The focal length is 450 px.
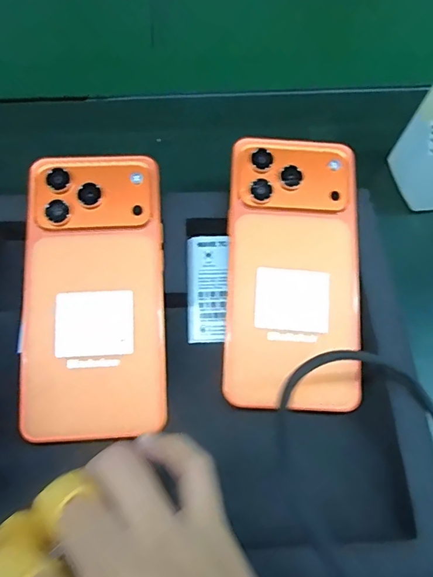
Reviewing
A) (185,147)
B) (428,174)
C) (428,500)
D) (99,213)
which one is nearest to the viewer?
(428,500)

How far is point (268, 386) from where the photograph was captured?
24.9 cm

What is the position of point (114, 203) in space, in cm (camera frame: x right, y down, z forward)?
(-5.9, -5.0, 26.4)

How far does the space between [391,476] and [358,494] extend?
20mm

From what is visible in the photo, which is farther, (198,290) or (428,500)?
(198,290)

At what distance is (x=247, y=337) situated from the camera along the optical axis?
255 mm

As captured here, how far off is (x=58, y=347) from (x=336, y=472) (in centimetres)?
15.9

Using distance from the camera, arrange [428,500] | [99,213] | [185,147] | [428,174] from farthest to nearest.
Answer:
[185,147] → [428,174] → [99,213] → [428,500]

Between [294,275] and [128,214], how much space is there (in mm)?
103

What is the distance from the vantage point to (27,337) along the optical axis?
24.6cm

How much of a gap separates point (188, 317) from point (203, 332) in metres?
0.01

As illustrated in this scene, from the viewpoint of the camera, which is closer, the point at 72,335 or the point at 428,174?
the point at 72,335

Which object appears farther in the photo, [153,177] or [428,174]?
[428,174]

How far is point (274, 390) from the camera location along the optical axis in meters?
0.25

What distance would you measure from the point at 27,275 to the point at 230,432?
14.2 cm

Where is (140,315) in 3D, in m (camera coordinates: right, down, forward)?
(-0.042, 0.015, 0.250)

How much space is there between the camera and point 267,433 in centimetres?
24.0

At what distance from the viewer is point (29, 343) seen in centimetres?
24.4

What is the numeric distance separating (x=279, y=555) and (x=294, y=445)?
52 millimetres

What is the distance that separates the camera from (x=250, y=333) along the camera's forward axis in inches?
10.06

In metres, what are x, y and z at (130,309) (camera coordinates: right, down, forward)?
(-0.048, 0.012, 0.251)

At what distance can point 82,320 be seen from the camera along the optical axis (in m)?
0.25

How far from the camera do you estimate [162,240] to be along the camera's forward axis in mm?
265
